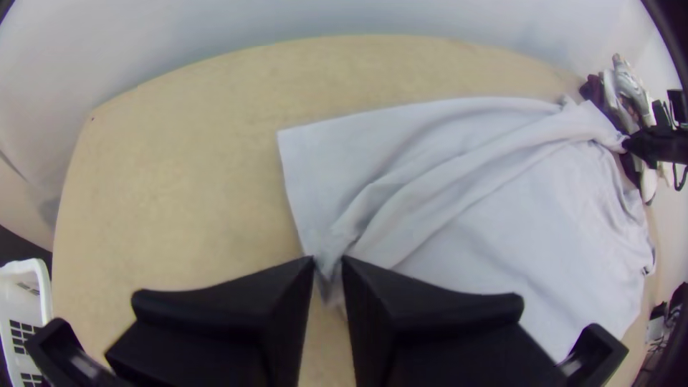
**Find the depth of the shirt near (430, 179).**
Roughly 16.9 centimeters from the viewpoint.

**What's the distance to pixel (186, 58) from the camera position?**
I'd say 26.3 centimeters.

**Which has the lower depth value, pixel (153, 276) or pixel (370, 33)?**
It looks like pixel (153, 276) is nearer.

**For the log: distance between the shirt near (430, 179) and pixel (226, 187)?**
About 15.3 centimeters apart.

**please estimate depth for pixel (131, 81)**
About 24.9 centimeters.

**Find the depth of pixel (492, 126).**
Pixel (492, 126) sits about 19.4 centimeters away.

**What's the distance to pixel (279, 61) from the camera position?**
That's 24.6 centimeters.

**How far is pixel (226, 187) from where the picture was taken?**
The depth is 17.9 centimeters.

